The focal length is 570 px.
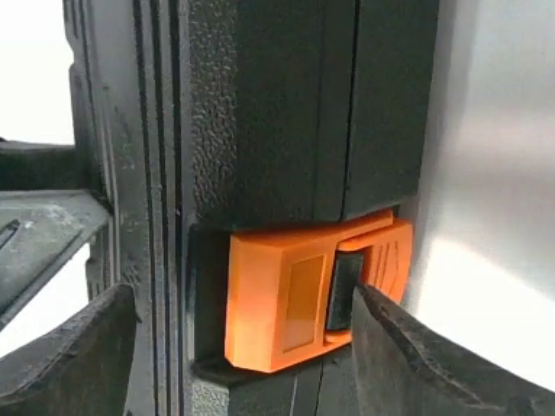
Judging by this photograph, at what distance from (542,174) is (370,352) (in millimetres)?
68

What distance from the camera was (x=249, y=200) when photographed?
134 mm

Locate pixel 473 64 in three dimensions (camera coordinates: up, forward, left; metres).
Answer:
(0.036, 0.148, -0.050)

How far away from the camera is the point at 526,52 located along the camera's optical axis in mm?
135

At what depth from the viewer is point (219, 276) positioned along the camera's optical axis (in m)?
0.14

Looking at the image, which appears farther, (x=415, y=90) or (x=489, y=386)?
(x=415, y=90)

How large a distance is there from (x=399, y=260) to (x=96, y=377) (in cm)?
10.0

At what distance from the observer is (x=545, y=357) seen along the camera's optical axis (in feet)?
0.47

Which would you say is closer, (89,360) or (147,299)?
(89,360)

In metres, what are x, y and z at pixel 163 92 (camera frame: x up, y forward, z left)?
(0.030, 0.146, 0.030)

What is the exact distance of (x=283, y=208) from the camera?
138 mm

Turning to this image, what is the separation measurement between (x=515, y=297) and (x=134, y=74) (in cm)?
12.2

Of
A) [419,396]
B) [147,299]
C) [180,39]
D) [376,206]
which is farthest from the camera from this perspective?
[147,299]

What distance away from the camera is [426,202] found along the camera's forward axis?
0.17 metres

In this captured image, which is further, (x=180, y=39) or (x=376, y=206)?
(x=376, y=206)

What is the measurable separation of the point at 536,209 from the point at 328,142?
0.05 m

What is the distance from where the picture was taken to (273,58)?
127 mm

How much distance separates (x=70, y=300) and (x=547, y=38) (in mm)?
577

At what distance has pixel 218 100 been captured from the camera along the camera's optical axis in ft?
0.42

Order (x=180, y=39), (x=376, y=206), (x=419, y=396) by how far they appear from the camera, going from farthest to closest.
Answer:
(x=376, y=206) → (x=180, y=39) → (x=419, y=396)

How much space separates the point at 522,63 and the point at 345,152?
4.6cm

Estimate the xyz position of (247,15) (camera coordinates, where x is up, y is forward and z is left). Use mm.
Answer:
(41, 121, 7)

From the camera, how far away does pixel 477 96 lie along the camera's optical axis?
0.15 m
